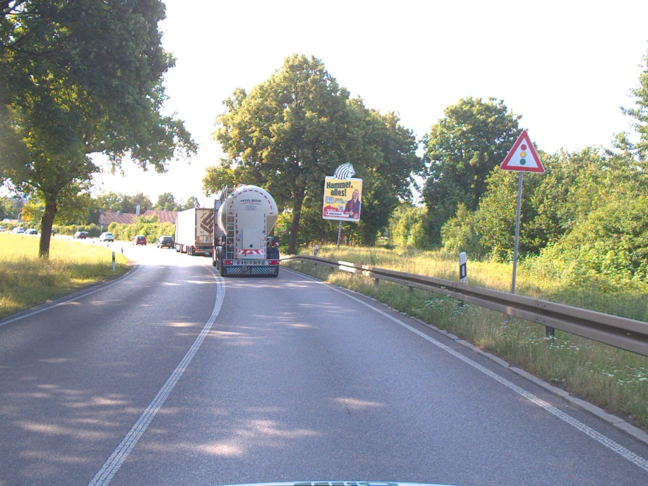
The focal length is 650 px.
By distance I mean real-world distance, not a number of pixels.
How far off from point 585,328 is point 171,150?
1495 inches

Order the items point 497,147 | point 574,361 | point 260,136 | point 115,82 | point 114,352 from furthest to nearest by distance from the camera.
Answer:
point 497,147, point 260,136, point 115,82, point 114,352, point 574,361

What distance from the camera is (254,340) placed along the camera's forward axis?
1022cm

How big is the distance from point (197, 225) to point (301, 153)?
14.4m

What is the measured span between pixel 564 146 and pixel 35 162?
27164 millimetres

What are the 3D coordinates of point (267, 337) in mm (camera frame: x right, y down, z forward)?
(-902, 1454, 10492)

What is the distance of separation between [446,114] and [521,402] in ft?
216

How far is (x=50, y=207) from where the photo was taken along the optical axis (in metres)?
36.8

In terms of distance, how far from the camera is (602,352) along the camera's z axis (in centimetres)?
755

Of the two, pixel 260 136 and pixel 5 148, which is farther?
pixel 260 136

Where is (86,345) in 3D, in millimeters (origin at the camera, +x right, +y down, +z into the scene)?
(-3568, 1458, 9738)

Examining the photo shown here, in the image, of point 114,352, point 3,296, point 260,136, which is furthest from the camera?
point 260,136

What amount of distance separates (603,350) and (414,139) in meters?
70.1

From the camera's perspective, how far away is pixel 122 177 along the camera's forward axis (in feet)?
145

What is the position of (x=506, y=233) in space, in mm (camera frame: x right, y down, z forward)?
(9787, -467, 35306)

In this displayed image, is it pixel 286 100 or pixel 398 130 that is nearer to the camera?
pixel 286 100

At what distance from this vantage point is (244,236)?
27.4 m

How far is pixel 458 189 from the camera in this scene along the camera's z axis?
64.5 meters

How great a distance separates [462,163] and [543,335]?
60.3 m

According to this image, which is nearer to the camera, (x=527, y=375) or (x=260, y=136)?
(x=527, y=375)

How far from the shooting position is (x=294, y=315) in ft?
45.0

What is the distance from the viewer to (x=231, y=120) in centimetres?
4943

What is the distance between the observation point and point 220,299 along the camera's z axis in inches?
667
